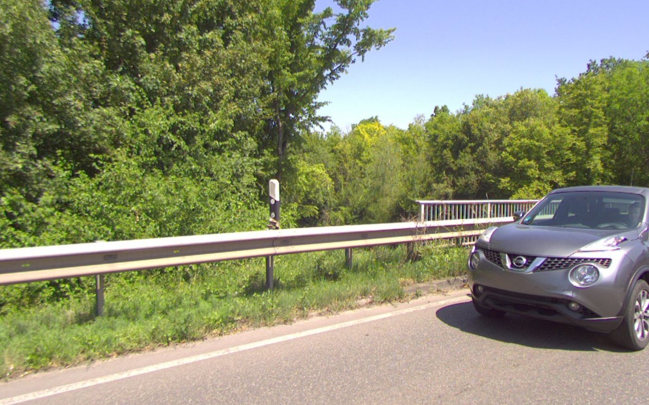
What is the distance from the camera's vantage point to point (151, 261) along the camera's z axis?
4.83 meters

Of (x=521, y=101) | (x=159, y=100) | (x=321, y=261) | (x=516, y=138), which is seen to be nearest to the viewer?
(x=321, y=261)

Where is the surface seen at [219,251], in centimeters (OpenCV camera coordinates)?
(-115, 52, 533)

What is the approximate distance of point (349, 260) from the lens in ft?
22.8

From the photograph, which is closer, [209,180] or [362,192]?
[209,180]

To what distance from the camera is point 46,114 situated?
760 centimetres

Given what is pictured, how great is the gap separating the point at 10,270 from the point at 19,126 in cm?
350

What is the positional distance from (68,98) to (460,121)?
52300mm

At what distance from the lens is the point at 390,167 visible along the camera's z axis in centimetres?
5237

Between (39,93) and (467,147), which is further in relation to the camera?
(467,147)

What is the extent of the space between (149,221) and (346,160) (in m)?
63.6

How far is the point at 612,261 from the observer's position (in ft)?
14.9

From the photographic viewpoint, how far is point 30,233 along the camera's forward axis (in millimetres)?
6579

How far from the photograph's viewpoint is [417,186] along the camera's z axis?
165 ft

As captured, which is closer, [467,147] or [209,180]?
[209,180]

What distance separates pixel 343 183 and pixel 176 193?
64.8 m

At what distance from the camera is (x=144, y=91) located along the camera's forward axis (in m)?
8.47

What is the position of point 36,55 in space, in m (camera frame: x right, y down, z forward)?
(-4.12, -2.03, 6.91)

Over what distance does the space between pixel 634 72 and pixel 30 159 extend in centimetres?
4997

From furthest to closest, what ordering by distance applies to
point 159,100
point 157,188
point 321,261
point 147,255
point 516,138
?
point 516,138 → point 159,100 → point 157,188 → point 321,261 → point 147,255

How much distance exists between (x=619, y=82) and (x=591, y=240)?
45925 mm

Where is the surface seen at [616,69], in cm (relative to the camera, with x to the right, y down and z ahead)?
(3158, -1381, 5168)

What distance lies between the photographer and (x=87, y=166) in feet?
28.2
